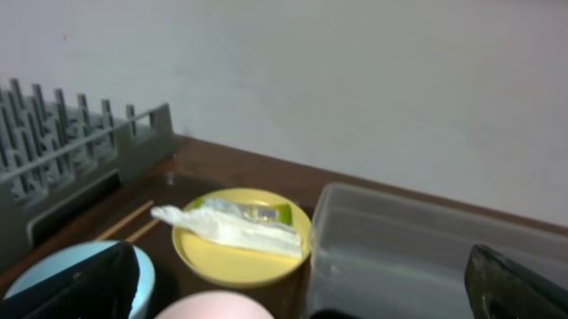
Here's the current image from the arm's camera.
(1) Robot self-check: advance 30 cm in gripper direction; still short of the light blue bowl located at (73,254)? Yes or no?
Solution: no
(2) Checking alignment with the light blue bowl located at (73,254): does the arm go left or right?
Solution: Left, as far as I can tell.
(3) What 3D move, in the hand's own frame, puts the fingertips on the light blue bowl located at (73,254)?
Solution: Move the gripper 23.1 cm to the left, 16.6 cm down and 19.0 cm forward.
